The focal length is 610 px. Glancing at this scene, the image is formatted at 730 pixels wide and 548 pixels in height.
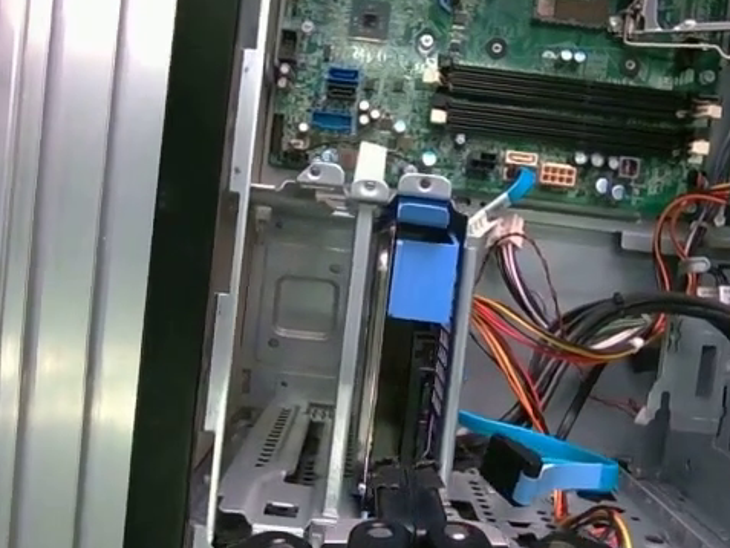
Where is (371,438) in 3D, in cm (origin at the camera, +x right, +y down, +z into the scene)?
(0.2, 5.6, 20.6)

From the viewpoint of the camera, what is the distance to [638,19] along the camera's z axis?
327mm

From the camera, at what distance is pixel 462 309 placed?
0.21 m

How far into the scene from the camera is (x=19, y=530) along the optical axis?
1.196 ft

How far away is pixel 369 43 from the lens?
0.33 metres

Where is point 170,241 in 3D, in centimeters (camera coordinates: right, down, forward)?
(-5.9, -1.0, 18.2)

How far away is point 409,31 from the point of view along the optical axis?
0.33 meters

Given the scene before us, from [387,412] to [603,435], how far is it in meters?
0.21

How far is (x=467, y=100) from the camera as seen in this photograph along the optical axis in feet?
1.08

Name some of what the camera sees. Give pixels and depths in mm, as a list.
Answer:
- disk (407, 371): 205 mm
- drive cage (286, 339): 355 mm

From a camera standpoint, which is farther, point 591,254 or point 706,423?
point 591,254

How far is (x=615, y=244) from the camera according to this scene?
13.72 inches

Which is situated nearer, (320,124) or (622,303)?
(622,303)

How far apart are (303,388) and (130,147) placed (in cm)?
17.3

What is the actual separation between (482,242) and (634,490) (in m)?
0.15

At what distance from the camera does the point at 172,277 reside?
182 millimetres

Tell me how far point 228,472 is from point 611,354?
18.4 cm

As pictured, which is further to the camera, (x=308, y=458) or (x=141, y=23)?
(x=141, y=23)
